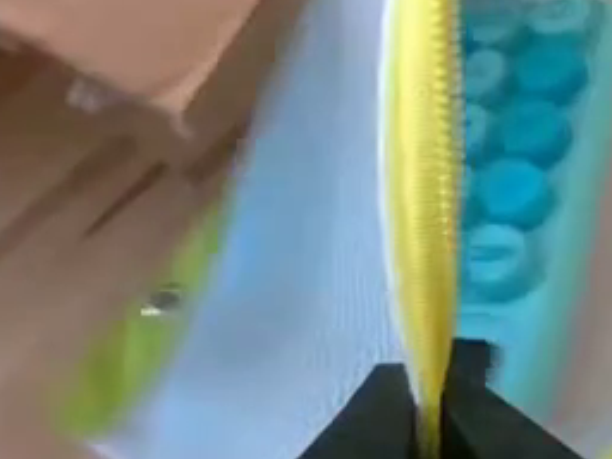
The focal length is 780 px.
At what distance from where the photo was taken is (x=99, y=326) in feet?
0.986

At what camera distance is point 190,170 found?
0.330 metres

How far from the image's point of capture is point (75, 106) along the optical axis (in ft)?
1.106

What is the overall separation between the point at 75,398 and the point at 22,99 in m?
0.131

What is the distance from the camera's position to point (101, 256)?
0.312m

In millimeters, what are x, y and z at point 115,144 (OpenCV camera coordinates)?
(-80, -35, 332)

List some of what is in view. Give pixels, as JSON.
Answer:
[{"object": "calculator", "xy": [510, 144]}]

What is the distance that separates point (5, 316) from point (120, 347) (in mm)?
46

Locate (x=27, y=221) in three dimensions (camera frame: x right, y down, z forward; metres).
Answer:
(-0.111, -0.003, 0.315)

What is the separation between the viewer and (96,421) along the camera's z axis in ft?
0.940

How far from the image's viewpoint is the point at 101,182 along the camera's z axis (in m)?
0.324

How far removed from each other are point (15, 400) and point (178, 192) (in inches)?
4.05

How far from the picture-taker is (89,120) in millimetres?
335

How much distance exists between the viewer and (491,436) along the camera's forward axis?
3.16 inches

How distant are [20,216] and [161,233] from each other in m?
0.056
